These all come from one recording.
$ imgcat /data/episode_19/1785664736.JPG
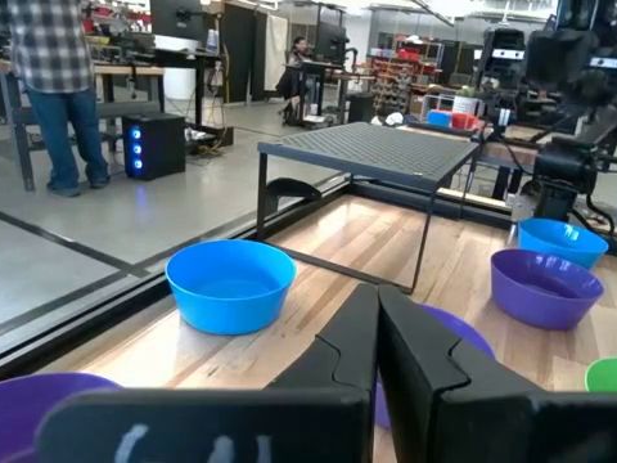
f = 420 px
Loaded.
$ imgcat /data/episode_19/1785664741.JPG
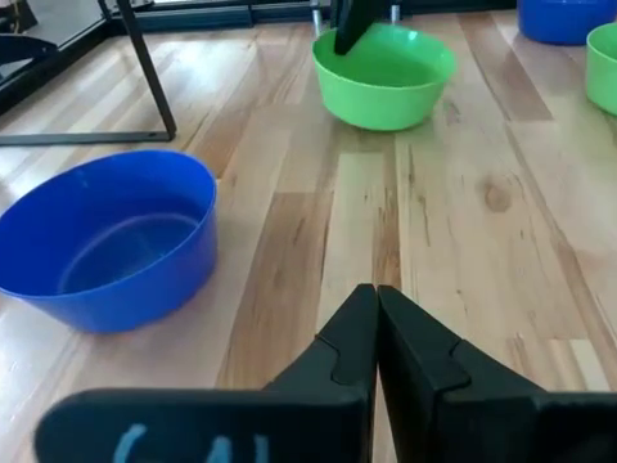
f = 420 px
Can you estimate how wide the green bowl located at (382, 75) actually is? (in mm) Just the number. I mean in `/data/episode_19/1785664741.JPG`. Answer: 102
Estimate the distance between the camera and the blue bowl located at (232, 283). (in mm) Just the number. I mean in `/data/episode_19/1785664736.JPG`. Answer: 428
